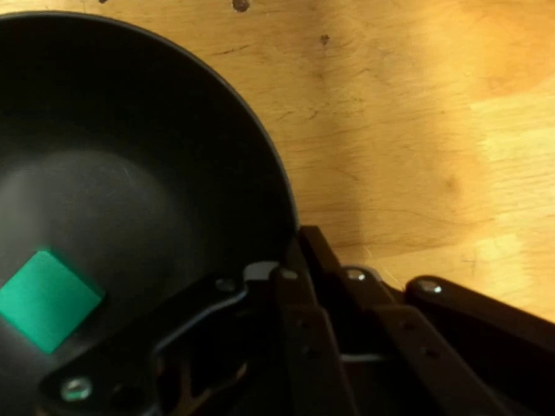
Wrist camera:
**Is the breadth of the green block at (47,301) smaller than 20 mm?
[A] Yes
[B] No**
B

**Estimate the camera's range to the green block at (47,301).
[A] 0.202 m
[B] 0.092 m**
A

